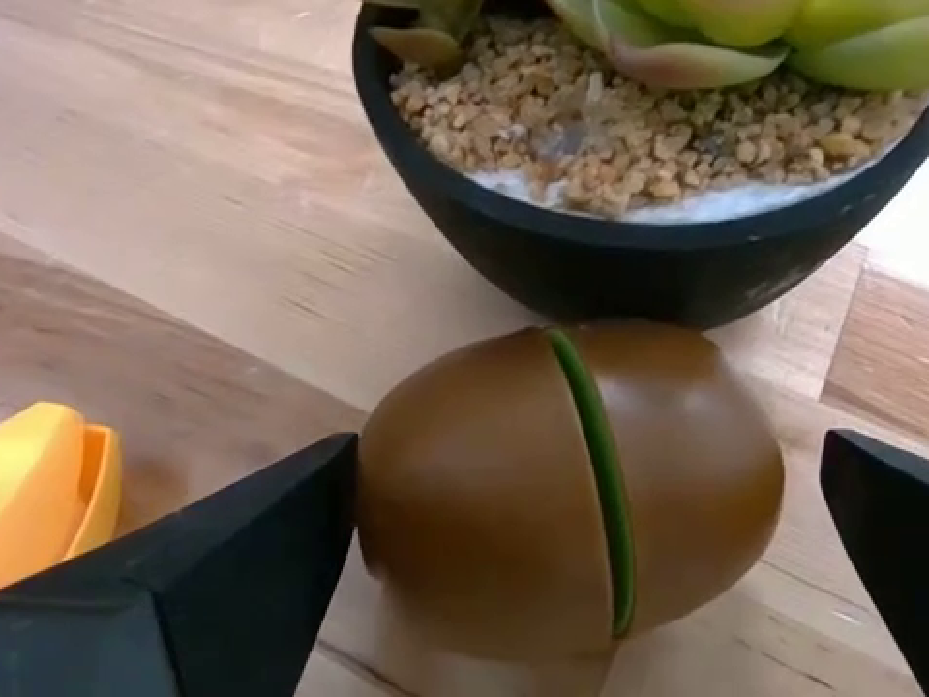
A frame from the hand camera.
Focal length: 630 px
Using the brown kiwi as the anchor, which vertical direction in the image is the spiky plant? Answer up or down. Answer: up
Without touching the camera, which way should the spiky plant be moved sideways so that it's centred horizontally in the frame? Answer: left
